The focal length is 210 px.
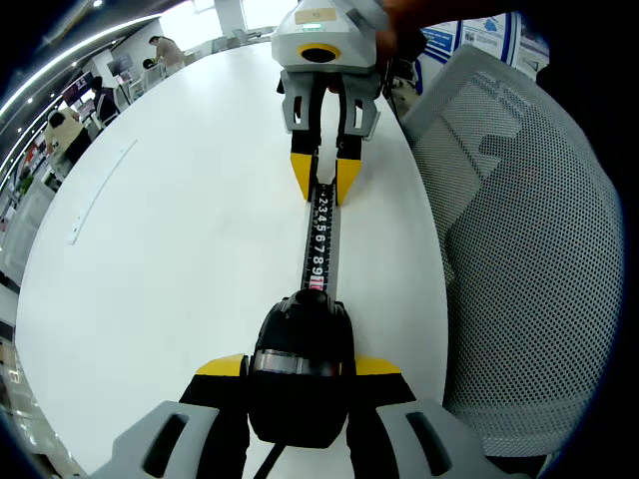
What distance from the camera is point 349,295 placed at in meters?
0.17

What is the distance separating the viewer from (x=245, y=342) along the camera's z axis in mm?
157

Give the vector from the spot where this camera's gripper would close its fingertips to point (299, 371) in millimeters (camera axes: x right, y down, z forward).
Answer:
(-8, -12, -41)

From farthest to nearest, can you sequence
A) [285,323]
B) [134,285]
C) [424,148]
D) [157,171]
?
[157,171] > [424,148] > [134,285] > [285,323]

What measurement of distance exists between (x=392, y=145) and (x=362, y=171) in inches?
2.95

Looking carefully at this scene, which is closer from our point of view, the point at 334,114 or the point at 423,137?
the point at 423,137

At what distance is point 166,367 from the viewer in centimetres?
14.9

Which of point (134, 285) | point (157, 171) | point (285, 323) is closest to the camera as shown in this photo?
point (285, 323)

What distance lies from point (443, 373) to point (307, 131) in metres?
0.24

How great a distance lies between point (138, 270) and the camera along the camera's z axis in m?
0.20

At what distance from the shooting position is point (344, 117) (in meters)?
0.15

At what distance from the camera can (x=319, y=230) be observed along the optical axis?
0.19m

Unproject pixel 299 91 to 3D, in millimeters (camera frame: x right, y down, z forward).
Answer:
(-10, -147, 151)

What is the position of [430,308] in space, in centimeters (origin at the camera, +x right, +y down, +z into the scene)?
(10.3, 4.8, 15.5)

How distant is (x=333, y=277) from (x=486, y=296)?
0.15 meters

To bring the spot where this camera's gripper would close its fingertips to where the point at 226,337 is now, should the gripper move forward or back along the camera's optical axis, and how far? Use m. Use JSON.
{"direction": "forward", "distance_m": 0.045}

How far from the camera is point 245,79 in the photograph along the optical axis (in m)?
0.45

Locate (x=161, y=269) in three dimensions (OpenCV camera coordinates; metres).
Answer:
(-0.166, 0.019, 0.195)

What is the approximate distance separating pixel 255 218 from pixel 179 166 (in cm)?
19.8

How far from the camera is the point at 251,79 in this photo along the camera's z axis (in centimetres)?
43.7

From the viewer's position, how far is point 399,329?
0.15 meters

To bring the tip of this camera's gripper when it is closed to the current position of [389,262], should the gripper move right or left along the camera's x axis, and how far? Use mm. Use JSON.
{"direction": "right", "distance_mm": 67}

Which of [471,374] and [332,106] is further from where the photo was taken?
[332,106]

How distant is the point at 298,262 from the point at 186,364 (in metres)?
0.14

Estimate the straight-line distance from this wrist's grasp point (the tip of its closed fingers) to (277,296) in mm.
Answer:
68

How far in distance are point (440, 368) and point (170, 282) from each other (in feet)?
0.89
